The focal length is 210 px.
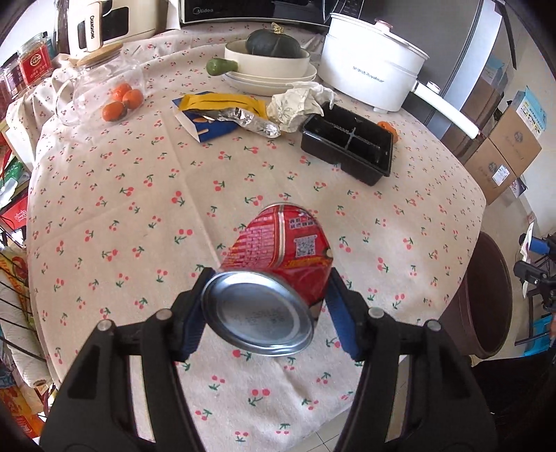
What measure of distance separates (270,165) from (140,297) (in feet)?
0.627

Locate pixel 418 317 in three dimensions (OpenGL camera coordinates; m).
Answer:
(0.149, -0.099, -0.156)

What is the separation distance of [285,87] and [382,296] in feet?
1.033

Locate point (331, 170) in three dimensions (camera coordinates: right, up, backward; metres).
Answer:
(0.075, 0.057, -0.245)

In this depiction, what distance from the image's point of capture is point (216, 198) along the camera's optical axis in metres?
0.207

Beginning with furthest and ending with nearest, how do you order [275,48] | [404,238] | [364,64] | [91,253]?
[364,64] → [275,48] → [404,238] → [91,253]

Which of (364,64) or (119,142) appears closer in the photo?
(119,142)

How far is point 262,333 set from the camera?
95 mm

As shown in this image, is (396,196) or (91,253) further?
(396,196)

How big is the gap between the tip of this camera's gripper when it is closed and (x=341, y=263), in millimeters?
88

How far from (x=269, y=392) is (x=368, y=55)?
1.607 feet

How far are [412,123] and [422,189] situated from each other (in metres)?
0.261

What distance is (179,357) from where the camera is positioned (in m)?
0.062

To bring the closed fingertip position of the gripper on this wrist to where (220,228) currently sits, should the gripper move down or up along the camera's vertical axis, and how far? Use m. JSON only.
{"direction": "up", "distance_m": 0.026}

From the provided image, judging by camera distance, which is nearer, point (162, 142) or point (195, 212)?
point (195, 212)

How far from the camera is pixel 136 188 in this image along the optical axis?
199mm

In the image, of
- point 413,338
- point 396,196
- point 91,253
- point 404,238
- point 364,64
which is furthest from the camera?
point 364,64

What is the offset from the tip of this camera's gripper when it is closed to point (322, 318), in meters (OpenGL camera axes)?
(0.045, -0.048, -0.028)

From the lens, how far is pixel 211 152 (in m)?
0.237

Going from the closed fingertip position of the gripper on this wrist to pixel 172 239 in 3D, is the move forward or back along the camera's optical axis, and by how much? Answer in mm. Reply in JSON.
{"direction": "forward", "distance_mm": 47}

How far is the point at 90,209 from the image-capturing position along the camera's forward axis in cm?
17.6

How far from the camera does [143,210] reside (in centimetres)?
18.6

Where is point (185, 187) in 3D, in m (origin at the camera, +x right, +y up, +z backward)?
(-0.085, 0.032, -0.207)

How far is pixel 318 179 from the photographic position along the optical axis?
238 mm

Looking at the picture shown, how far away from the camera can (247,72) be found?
274 millimetres

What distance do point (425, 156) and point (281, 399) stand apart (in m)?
0.429

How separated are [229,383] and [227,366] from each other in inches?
0.57
